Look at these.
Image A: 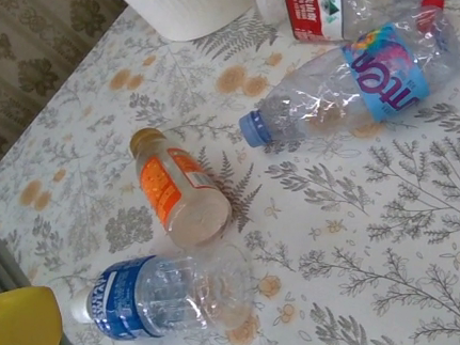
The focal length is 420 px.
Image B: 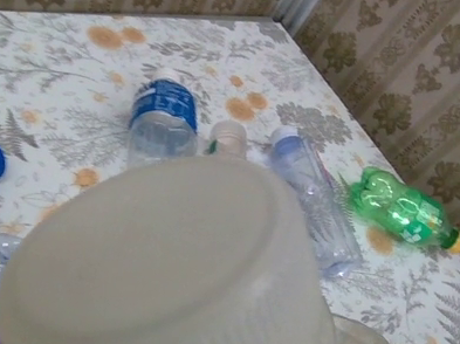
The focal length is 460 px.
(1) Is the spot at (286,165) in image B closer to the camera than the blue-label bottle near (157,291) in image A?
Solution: Nope.
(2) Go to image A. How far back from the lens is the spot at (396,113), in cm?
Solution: 35
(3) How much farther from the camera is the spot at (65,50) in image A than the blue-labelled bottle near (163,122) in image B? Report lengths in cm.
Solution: 34
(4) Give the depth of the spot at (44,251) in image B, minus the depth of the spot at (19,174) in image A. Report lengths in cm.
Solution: -58
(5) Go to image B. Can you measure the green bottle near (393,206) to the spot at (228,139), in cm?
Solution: 22
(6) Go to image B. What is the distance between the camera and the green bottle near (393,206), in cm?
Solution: 54
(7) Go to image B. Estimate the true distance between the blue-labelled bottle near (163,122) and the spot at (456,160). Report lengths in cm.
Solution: 47
